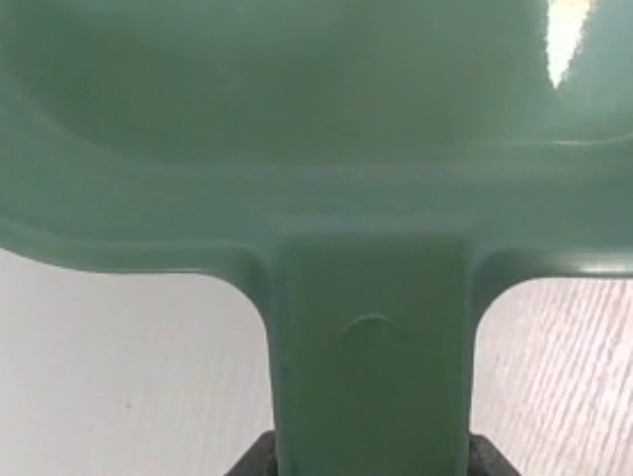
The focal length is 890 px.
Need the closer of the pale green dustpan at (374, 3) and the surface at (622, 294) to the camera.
pale green dustpan at (374, 3)
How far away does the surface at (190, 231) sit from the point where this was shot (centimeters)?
12.1
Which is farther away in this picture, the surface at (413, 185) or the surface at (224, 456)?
surface at (224, 456)
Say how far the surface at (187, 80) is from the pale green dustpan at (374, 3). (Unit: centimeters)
3.0
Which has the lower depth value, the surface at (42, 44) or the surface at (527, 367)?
surface at (42, 44)
